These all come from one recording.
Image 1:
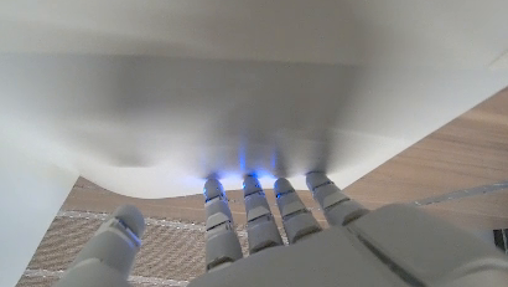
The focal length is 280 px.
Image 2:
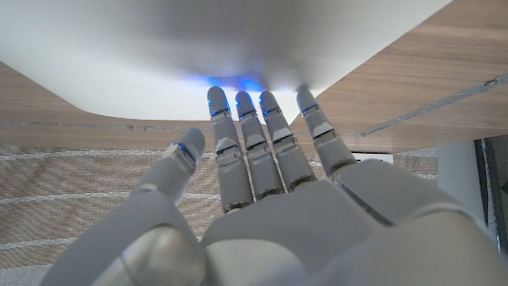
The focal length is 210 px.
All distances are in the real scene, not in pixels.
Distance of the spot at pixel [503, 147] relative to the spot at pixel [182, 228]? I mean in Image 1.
Roughly 555 mm

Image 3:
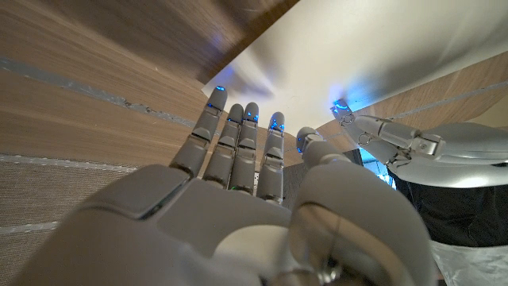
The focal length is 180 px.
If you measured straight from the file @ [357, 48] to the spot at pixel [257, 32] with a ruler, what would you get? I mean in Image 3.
Roughly 105 mm

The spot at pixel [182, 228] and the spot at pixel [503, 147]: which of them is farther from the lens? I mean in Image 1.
The spot at pixel [182, 228]

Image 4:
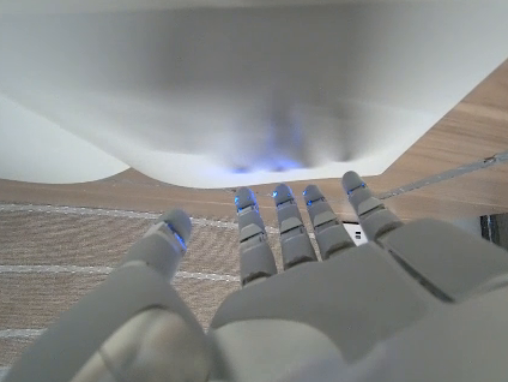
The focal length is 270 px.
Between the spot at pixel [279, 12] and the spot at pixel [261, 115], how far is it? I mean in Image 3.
Roughly 146 mm

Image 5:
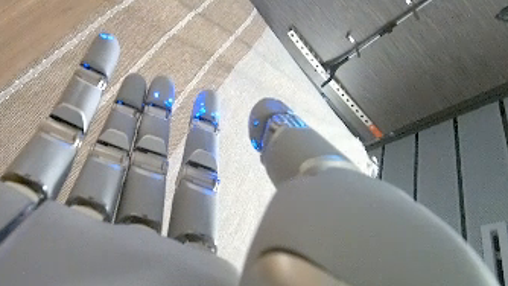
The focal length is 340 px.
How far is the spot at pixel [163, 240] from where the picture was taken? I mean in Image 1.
Roughly 575 mm

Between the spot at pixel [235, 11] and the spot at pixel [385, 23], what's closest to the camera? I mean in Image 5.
The spot at pixel [235, 11]

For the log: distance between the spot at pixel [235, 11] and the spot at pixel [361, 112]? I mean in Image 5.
Roughly 1625 mm

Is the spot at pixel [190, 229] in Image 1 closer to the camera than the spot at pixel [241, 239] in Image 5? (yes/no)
Yes

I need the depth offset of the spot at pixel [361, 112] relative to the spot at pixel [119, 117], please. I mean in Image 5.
Roughly 2296 mm

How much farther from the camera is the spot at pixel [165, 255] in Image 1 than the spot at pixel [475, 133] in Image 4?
421 mm

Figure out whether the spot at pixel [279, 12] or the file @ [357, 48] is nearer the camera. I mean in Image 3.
The spot at pixel [279, 12]

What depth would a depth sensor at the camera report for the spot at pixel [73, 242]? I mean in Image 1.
Roughly 540 mm

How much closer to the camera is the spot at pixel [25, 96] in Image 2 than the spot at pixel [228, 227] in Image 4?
414 mm

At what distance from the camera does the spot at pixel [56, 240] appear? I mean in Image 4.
Roughly 591 mm

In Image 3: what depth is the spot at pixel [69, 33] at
Roughly 132 mm

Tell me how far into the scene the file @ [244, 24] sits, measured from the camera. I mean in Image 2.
Roughly 100 mm

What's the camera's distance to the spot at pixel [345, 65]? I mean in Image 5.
Roughly 2257 mm

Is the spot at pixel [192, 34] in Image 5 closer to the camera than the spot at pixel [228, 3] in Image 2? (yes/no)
No

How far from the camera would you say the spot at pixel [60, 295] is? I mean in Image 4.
Roughly 576 mm

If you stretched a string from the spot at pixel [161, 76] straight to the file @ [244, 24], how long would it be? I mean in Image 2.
Roughly 81 mm

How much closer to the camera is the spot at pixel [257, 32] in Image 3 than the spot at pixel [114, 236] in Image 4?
454 mm

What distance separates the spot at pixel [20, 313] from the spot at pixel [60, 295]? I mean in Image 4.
Roughly 68 mm

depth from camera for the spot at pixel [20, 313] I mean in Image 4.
Roughly 563 mm

